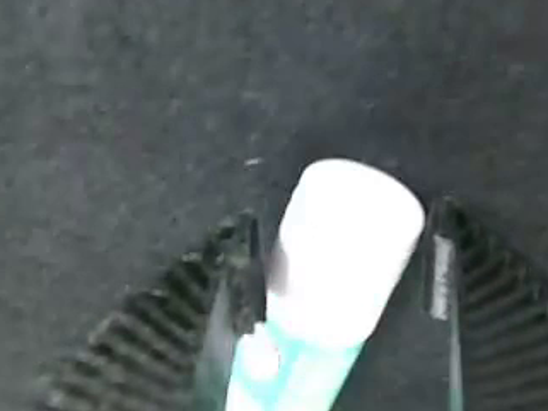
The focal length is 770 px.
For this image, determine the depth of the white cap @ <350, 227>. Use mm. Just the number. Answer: 119
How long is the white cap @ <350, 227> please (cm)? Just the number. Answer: 3
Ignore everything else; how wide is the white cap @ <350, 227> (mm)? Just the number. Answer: 20
